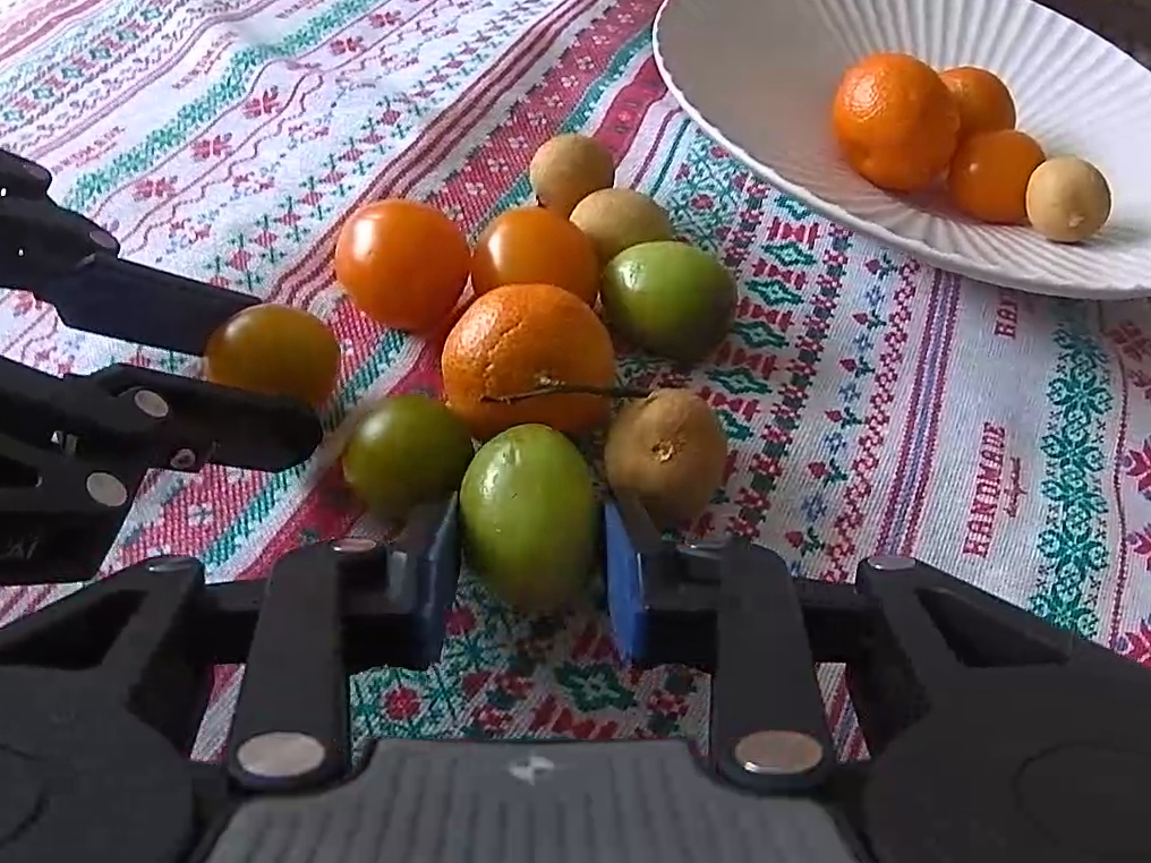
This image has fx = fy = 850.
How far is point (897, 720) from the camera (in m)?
0.065
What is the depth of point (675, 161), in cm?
27.3
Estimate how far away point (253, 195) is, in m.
0.257
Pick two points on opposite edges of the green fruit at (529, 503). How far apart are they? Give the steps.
Physical size ≈ 3.3 cm
Edge pixels: (524, 425), (537, 612)
Size in pixels = sqrt((537 - 524)^2 + (612 - 425)^2) = 187 px
